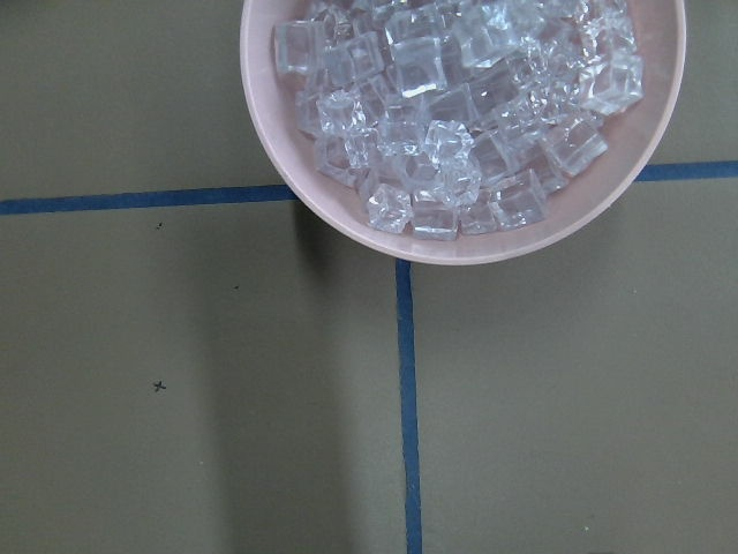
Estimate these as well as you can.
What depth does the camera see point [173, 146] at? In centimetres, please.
about 35 centimetres
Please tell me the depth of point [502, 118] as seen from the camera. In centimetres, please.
about 28 centimetres
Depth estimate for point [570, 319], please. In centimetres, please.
about 34 centimetres
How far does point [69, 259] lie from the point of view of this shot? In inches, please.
about 14 inches
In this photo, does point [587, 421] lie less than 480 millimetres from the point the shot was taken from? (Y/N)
Y
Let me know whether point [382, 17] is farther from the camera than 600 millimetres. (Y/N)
N
